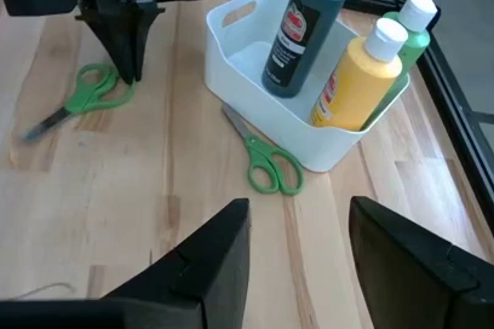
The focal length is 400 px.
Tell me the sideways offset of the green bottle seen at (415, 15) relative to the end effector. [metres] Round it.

0.12 metres to the right

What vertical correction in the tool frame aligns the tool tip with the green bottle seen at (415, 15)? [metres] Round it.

0.05 metres up

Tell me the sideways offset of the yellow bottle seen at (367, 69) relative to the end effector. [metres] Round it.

0.06 metres to the right

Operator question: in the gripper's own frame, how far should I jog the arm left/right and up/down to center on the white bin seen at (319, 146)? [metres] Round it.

0.04 metres to the right and 0.07 metres down

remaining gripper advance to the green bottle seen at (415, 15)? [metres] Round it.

0.27 metres

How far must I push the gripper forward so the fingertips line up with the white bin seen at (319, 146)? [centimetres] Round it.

26 centimetres

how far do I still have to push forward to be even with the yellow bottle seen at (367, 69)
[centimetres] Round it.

22 centimetres

